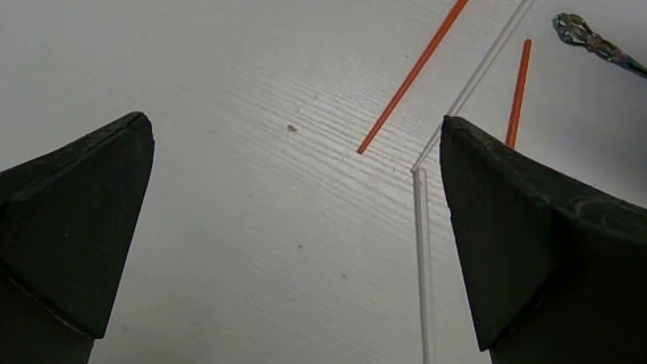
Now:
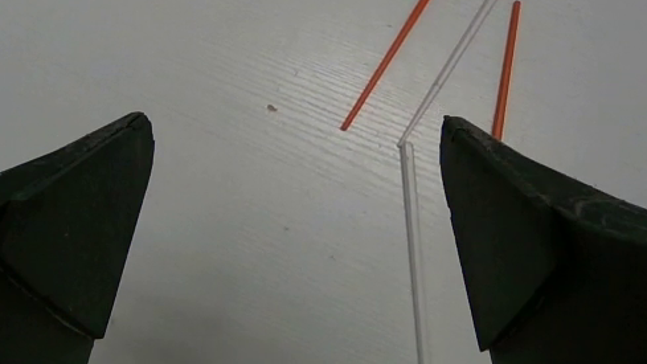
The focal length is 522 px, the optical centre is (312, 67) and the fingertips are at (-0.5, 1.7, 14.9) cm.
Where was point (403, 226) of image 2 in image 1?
[414, 250]
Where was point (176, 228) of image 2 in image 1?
[190, 240]
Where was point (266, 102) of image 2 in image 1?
[286, 122]
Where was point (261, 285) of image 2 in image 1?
[272, 301]
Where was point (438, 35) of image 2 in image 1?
[453, 67]
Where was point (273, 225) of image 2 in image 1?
[287, 242]
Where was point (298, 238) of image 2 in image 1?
[311, 257]
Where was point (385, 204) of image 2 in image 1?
[397, 227]
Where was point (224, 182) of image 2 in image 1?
[241, 197]
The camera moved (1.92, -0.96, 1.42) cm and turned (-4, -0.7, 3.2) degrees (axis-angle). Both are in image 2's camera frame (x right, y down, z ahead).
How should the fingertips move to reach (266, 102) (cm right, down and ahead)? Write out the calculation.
Match in image 1: (286, 122)
Lens distortion: small
Without the rotation = (286, 122) rotated by (4, 0.7, -3.2) degrees = (295, 87)
Shift in x = 295 - 266 = 29 px
Pixels from centre = 295 - 312 = -17 px
Depth = (focal length × move right - pixels from centre × move ahead) / shift = (522 × 1.92 - (-17) × 1.42) / 29 = (1002.24 - (-24.14)) / 29 = 1026.38 / 29 = 35.4 cm
Right of the camera = (x - centre x) × depth / focal length = (266 - 312) × 35.4 / 522 = -3.1 cm
Down from the camera = (y - centre y) × depth / focal length = (102 - 67) × 35.4 / 522 = 2.4 cm
Offset = (right, down, depth) - fingertips = (-3.1, 2.4, 35.4) - (-0.5, 1.7, 14.9) = (-2.6, 0.7, 20.5) cm
Between the fingers? no
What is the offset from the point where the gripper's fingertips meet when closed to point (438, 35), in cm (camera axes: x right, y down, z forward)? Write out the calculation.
Match in image 1: (453, 67)
Lens distortion: small
Without the rotation = (453, 67) rotated by (4, 0.7, -3.2) degrees = (459, 22)
Shift in x = 459 - 438 = 21 px
Pixels from centre = 459 - 312 = 147 px
Depth = (focal length × move right - pixels from centre × move ahead) / shift = (522 × 1.92 - 147 × 1.42) / 21 = (1002.24 - 208.74) / 21 = 793.5 / 21 = 37.8 cm
Right of the camera = (x - centre x) × depth / focal length = (438 - 312) × 37.8 / 522 = 9.1 cm
Down from the camera = (y - centre y) × depth / focal length = (35 - 67) × 37.8 / 522 = -2.3 cm
Offset = (right, down, depth) - fingertips = (9.1, -2.3, 37.8) - (-0.5, 1.7, 14.9) = (9.6, -4.0, 22.9) cm
Between the fingers? no
